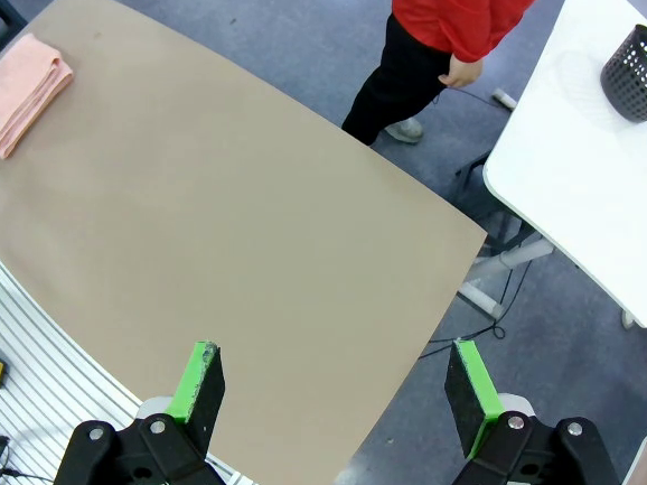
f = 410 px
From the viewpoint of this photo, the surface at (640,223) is 795 mm away.
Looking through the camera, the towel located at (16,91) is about 633 mm away.
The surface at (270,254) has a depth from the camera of 672 mm.
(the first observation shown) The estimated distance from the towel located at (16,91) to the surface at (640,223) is 1480 mm.
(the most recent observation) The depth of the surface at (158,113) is 710 mm.
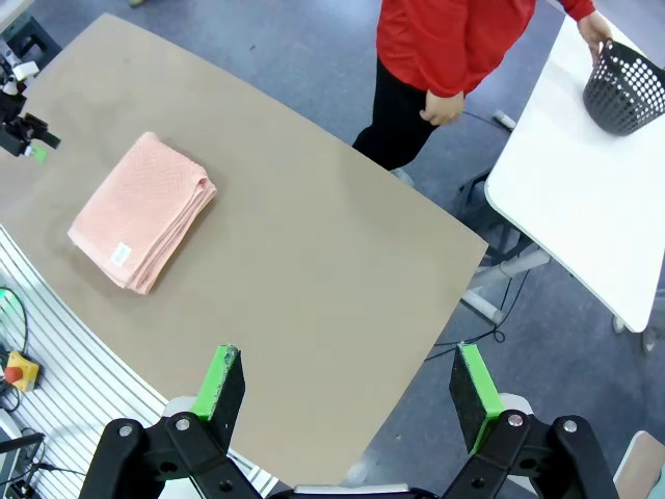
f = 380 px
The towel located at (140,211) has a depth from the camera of 611 mm.
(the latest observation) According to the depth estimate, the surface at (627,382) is 1667 mm from the camera.
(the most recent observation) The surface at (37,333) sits 715 mm from the camera.
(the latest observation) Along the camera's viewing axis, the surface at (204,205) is 663 mm out.
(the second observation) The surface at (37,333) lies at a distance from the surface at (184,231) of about 527 mm.
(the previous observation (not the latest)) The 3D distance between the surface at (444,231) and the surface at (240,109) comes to 446 mm.
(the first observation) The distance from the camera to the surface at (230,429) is 598 mm.
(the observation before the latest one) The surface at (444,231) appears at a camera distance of 717 mm.
